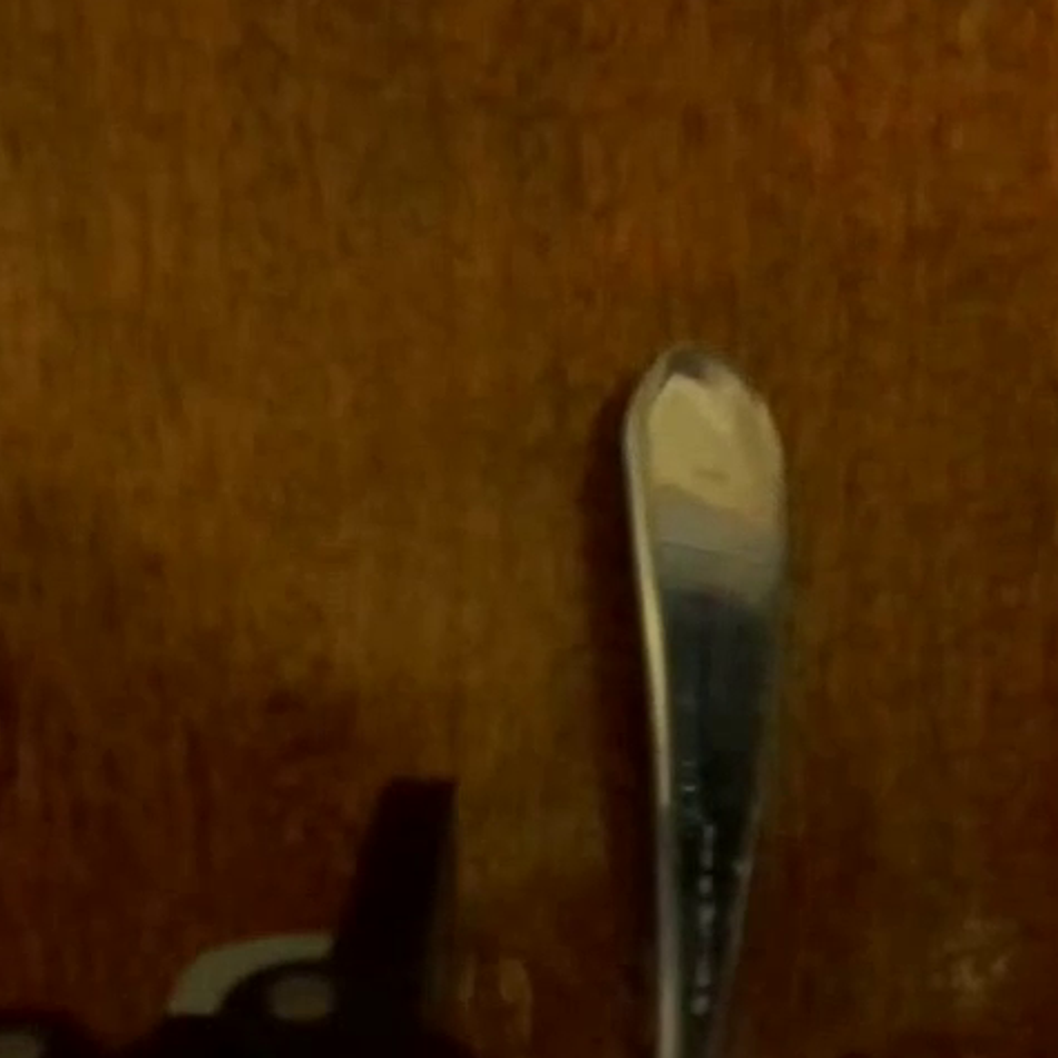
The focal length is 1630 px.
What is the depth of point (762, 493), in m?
0.19
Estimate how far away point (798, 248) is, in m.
0.20
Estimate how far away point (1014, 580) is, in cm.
20.9
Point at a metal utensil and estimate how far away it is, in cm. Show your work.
Position in the image: (704, 464)
Endpoints: (698, 349), (728, 1008)
Size in the image = √((728 − 698)² + (1008 − 349)²) = 660 px
Physical size ≈ 7.7 cm
Distance = focal length × physical size / size in the image = 1630 × 7.7 / 660 = 19.0 cm
